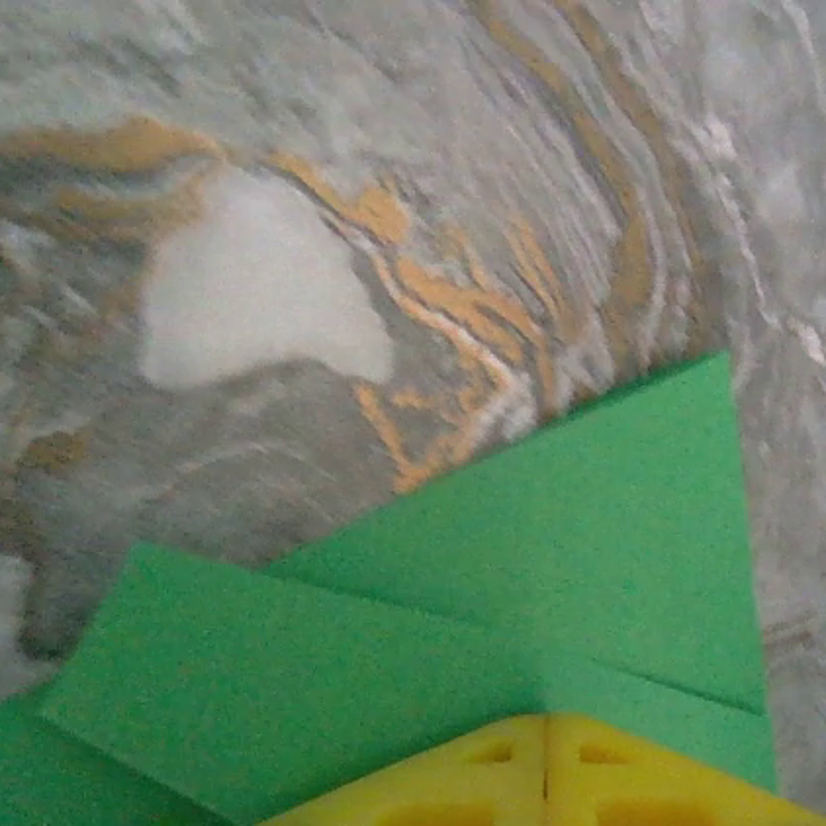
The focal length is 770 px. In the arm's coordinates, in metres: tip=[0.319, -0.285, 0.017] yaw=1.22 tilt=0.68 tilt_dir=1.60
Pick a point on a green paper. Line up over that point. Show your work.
Green paper: at (541, 568)
Going straight down, the gripper lands at: (531, 752)
Error right in the picture ≈ -0.002 m
Error up in the picture ≈ 0.025 m
Picture right, in the arm's axes = (cos(yaw), sin(yaw)) = (cos(1.22), sin(1.22)) = (0.344, 0.939)
Picture up, in the arm's axes = (-sin(yaw), cos(yaw)) = (-0.939, 0.344)
Move = error right × picture right + error up × picture up = -0.002 × (0.344, 0.939) + 0.025 × (-0.939, 0.344) = (-0.024, 0.007) m
Target = tip + move = (0.319, -0.285) + (-0.024, 0.007) = (0.295, -0.278) m
Distance to move = √((-0.024)² + 0.007²) = 0.025 m
Lined up before moving (within 0.02 m)? 0.025 ≥ 0.02, so no
